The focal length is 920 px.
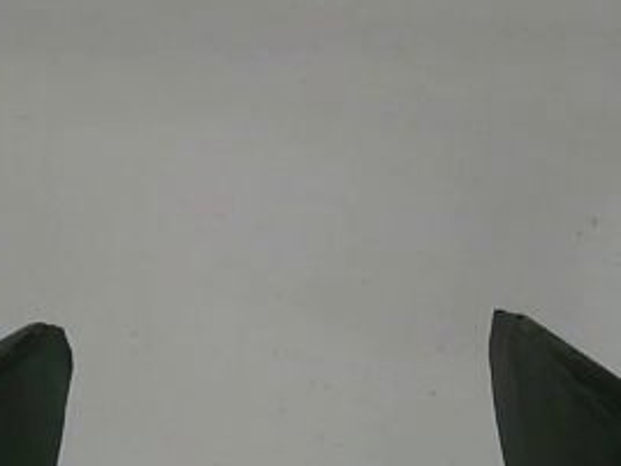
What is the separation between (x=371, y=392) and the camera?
0.363 meters

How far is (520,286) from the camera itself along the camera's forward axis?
353 millimetres

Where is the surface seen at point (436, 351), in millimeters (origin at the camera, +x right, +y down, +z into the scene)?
(49, 46, 358)

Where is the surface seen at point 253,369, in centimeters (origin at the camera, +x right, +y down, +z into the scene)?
(-2.4, 5.8, 38.9)

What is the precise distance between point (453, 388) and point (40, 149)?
0.873ft

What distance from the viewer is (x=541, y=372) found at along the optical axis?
0.120 m

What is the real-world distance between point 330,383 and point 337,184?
0.290ft

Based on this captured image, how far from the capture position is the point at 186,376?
40.2 cm

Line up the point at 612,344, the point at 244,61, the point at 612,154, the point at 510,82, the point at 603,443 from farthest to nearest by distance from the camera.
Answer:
the point at 244,61 → the point at 510,82 → the point at 612,154 → the point at 612,344 → the point at 603,443

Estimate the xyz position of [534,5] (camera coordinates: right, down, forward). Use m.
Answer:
(0.097, -0.098, 0.393)

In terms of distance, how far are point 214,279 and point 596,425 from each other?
1.068 ft

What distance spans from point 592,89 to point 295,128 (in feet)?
0.437

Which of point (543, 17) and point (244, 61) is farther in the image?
point (244, 61)

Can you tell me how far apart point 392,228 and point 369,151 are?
0.039 m

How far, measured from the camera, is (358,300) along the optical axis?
380mm

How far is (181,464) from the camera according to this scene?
0.388 metres

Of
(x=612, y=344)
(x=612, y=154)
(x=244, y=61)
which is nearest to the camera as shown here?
(x=612, y=344)

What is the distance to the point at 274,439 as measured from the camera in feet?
1.227

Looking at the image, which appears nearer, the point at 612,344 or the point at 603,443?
the point at 603,443

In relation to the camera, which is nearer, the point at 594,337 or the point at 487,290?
the point at 594,337

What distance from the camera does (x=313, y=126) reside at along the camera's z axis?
420 mm

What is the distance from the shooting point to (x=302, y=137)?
0.421 m
